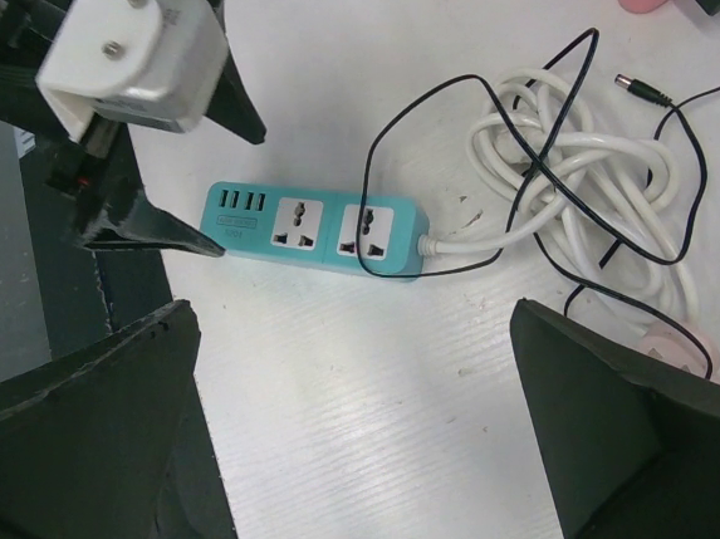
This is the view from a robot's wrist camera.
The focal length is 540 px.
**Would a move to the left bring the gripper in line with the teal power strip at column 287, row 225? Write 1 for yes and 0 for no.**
1

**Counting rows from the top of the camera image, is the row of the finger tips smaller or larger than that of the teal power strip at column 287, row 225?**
larger

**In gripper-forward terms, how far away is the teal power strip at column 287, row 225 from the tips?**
about 163 millimeters

